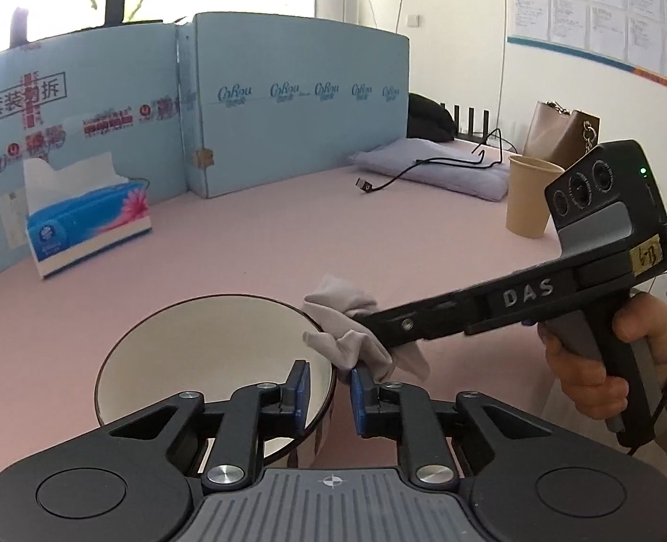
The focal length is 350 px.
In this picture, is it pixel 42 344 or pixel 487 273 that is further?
pixel 487 273

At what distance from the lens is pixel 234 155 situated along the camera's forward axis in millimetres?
489

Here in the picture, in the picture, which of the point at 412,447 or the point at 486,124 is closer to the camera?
the point at 412,447

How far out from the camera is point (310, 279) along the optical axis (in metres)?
0.301

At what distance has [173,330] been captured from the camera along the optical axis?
172 millimetres

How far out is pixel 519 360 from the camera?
21.3cm

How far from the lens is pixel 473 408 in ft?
0.269

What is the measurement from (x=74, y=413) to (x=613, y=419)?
12.79 inches

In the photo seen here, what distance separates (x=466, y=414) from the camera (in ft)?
0.267

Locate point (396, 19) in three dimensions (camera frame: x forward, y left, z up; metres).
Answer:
(1.848, -0.405, 1.629)

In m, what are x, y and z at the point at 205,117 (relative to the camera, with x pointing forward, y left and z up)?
(0.431, 0.174, 0.210)

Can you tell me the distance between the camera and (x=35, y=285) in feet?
0.940

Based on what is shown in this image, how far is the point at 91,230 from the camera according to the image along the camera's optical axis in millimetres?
325

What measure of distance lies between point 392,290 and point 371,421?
0.197m

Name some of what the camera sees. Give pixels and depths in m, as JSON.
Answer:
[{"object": "paper cup", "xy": [530, 197], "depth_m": 0.373}, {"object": "bowl", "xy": [209, 349], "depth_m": 0.175}, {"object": "tissue box", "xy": [88, 220], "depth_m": 0.320}, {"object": "blue partition", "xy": [295, 97], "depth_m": 0.514}, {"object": "pink table", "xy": [285, 235], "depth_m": 0.380}]

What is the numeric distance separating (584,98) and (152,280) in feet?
6.676

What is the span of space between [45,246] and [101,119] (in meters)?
0.194

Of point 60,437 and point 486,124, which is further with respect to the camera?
point 486,124
